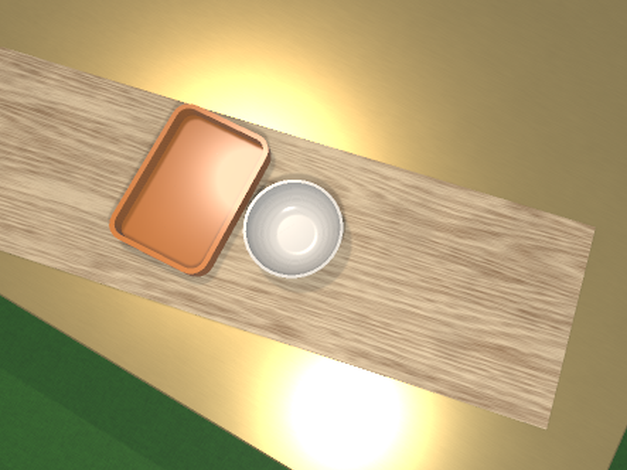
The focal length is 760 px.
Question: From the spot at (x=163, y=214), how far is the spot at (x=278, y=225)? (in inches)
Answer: approx. 4.8 in

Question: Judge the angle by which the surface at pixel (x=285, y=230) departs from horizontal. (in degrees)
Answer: approx. 0°

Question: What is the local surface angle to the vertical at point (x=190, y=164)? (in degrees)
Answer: approx. 90°

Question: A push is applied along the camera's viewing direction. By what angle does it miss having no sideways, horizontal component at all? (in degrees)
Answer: approx. 12°

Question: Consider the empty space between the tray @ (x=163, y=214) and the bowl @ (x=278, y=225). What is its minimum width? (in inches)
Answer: approx. 0.5 in

